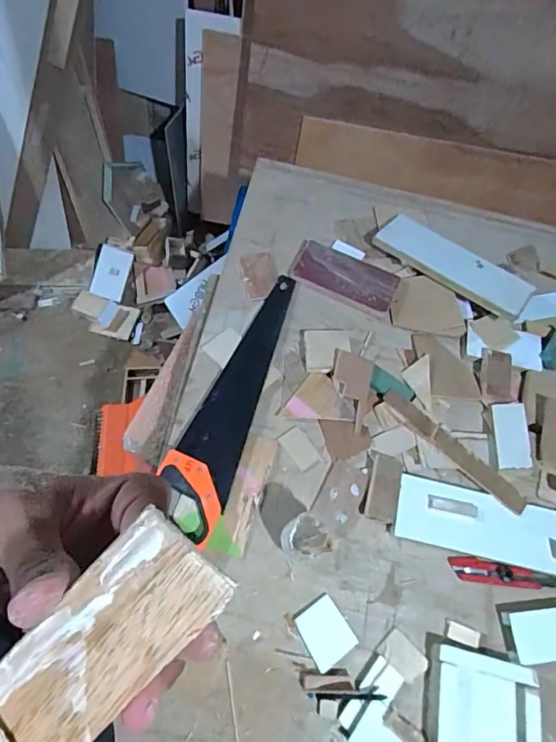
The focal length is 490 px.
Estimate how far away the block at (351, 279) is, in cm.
92.6
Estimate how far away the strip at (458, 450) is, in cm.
79.5
